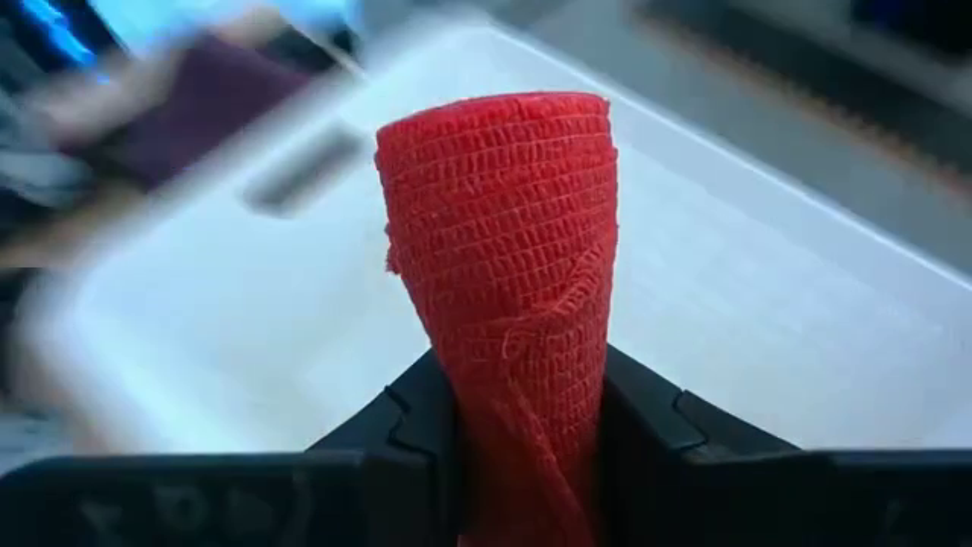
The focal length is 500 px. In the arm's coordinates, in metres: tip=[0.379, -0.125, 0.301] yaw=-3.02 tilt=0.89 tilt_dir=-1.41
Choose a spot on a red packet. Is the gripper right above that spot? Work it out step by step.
Red packet: at (500, 228)
Where the gripper would land: (531, 358)
Gap right in the picture ≈ -0.007 m
Gap up in the picture ≈ 0.001 m
Picture right, in the arm's axes = (cos(yaw), sin(yaw)) = (cos(-3.02), sin(-3.02)) = (-0.993, -0.121)
Picture up, in the arm's axes = (-sin(yaw), cos(yaw)) = (0.121, -0.993)
Move = gap right × picture right + gap up × picture up = -0.007 × (-0.993, -0.121) + 0.001 × (0.121, -0.993) = (0.007, 0.000) m
Goal = tip + move = (0.379, -0.125) + (0.007, 0.000) = (0.386, -0.125) m
Length of the move = √(0.007² + 0.000²) = 0.007 m
Lined up (within 0.02 m)? 0.007 < 0.02, so yes
